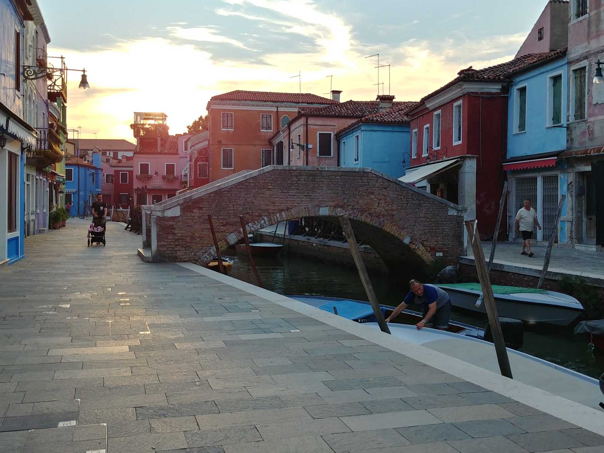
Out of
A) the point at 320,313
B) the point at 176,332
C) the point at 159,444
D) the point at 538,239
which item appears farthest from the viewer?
the point at 538,239

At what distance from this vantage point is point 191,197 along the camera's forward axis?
16.3m

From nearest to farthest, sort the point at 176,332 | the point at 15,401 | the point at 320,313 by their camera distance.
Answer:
the point at 15,401 → the point at 176,332 → the point at 320,313

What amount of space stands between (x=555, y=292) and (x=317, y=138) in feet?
80.6

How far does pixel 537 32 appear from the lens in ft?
78.4

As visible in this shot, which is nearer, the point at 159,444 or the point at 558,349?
the point at 159,444

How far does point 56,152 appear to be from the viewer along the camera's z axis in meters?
26.6

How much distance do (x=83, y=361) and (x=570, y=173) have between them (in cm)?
1563

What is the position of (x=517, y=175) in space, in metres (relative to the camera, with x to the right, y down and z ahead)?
(6.74, -1.61, 20.68)

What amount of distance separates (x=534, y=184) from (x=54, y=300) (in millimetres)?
15311

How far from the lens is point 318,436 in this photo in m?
3.44

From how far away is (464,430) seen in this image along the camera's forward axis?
353cm

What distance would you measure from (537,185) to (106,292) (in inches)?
557

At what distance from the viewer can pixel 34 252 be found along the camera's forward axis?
17.0 meters

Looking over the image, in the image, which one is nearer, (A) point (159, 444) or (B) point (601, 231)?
(A) point (159, 444)

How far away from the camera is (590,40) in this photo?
16.8 m

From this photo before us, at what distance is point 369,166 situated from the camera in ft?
99.6

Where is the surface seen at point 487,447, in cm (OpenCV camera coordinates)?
(91, 108, 328)

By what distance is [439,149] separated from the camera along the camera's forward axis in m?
24.1

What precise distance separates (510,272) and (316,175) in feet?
18.3

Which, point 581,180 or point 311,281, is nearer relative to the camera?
point 581,180

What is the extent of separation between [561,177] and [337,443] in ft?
54.4

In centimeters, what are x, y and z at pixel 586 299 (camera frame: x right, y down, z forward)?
(517, 132, 1201)
